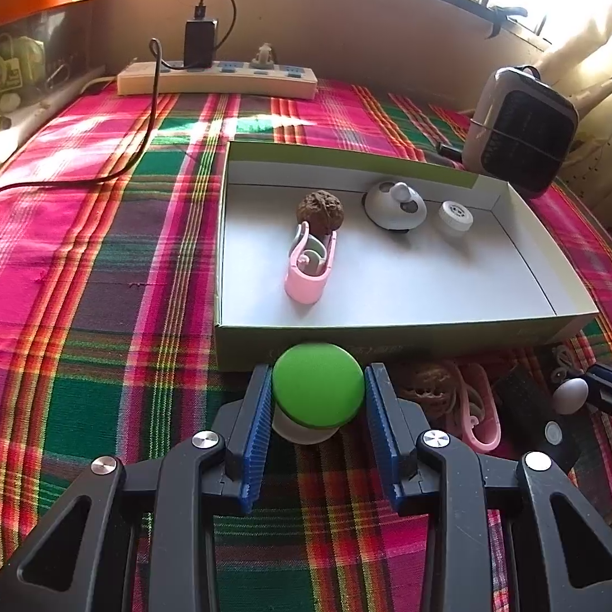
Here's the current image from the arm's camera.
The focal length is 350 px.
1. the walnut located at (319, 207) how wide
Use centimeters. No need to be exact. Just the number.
3
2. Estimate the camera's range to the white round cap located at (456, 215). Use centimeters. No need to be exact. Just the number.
24
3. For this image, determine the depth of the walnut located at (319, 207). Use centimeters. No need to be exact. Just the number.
20
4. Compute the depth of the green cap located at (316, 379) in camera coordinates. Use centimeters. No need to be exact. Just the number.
11
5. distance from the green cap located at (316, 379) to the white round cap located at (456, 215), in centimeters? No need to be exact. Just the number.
18
